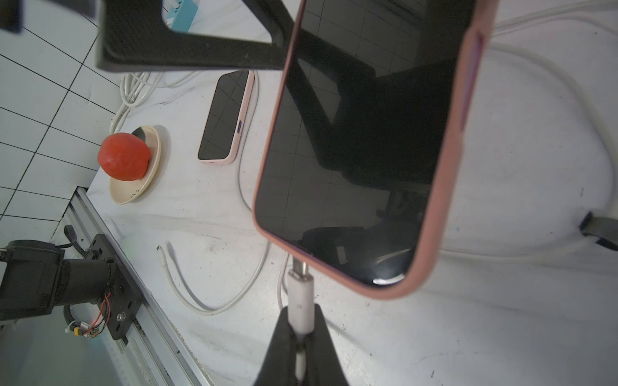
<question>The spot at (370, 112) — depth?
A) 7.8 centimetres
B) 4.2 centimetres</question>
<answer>A</answer>
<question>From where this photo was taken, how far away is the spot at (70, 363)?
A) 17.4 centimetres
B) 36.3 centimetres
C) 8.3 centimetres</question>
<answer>B</answer>
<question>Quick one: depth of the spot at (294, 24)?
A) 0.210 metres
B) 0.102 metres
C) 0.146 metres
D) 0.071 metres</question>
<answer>B</answer>
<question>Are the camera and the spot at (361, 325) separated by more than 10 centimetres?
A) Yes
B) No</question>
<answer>A</answer>
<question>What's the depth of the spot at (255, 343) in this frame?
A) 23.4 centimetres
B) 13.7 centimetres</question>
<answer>A</answer>
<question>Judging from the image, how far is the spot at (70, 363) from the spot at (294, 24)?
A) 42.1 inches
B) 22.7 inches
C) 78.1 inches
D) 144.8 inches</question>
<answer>B</answer>
